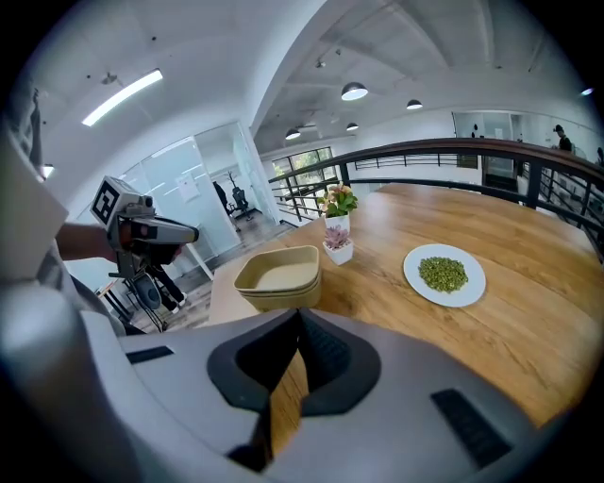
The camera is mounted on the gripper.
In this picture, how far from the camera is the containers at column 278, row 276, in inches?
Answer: around 13.2 inches
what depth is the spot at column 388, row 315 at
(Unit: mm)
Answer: around 182 millimeters
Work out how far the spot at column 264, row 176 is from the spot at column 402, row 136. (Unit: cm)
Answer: around 537.1 centimeters
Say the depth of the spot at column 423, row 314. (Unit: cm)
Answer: around 15.9 centimeters
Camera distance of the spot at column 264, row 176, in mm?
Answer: around 2823 millimeters
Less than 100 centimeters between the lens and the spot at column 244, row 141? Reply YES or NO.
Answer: NO
